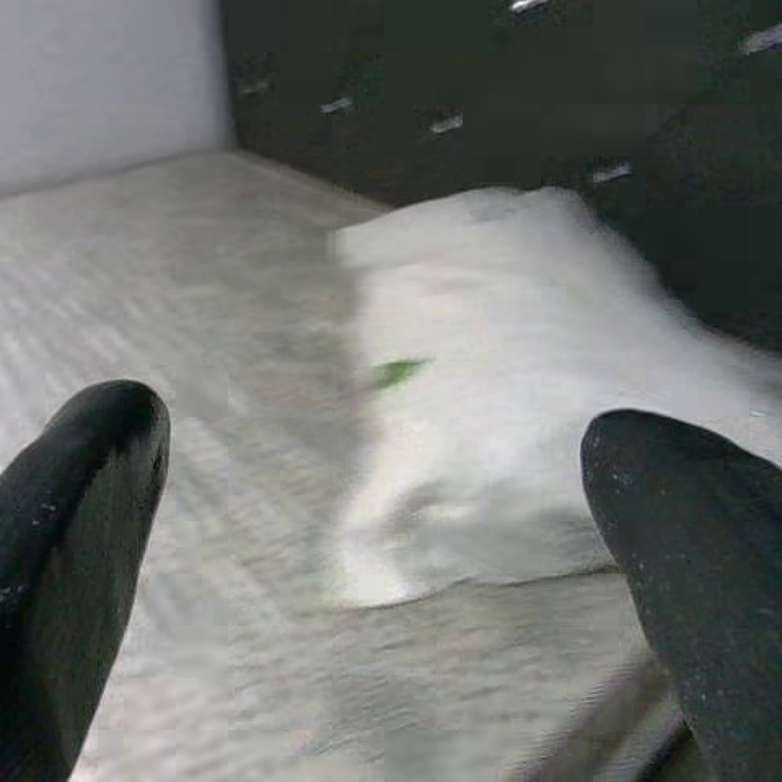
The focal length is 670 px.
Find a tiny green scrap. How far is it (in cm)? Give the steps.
Pixel: (388, 375)
Edge pixels: (373, 379), (420, 367)
Size in pixels = √((420 - 373)² + (379 - 367)²) = 49 px
Real size ≈ 4.4 cm
Distance from the camera = focal length × real size / size in pixels = 670 × 4.4 / 49 = 60.2 cm
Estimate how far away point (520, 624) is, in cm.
50.5
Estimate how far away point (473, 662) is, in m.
0.479
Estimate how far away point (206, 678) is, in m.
0.472
